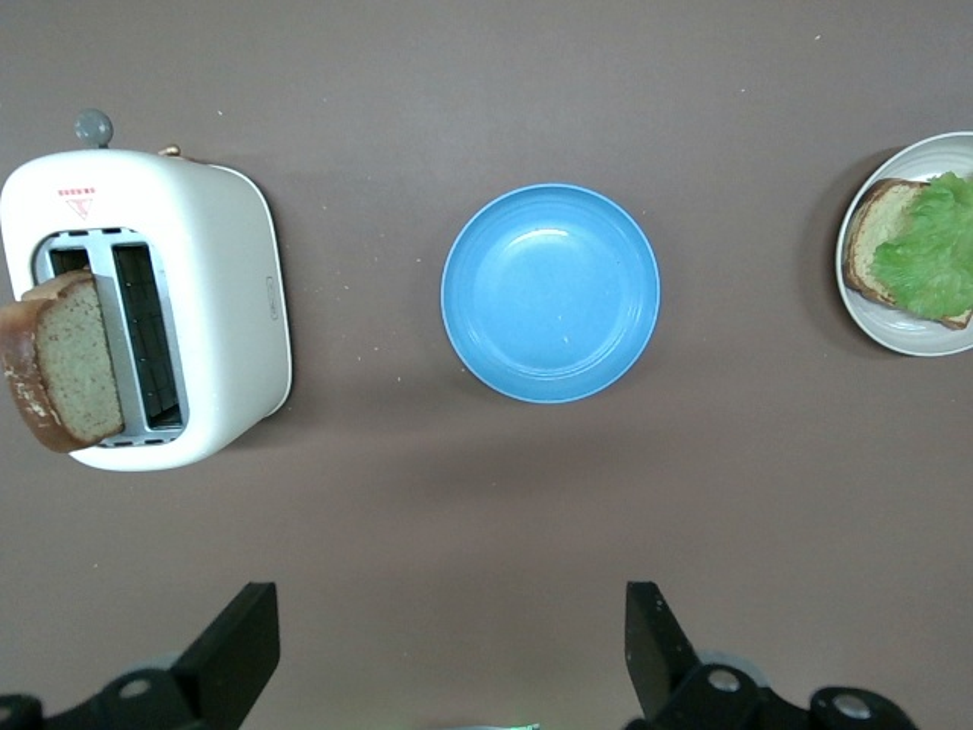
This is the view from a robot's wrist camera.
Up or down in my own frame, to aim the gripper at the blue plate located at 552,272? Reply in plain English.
You'd move up.
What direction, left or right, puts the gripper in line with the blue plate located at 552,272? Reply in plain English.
Right for the blue plate.
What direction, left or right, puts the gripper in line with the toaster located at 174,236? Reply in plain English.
Left for the toaster.
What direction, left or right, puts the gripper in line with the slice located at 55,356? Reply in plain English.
Left for the slice located at 55,356.
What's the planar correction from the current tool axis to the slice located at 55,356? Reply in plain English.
Go 25.0 cm to the left and 5.5 cm up.
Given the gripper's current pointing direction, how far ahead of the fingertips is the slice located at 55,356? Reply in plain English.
That'd be 18.9 cm.
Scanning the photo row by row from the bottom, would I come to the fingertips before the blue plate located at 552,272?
Yes.
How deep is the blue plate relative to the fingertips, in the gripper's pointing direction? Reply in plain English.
About 39.2 cm, forward only.
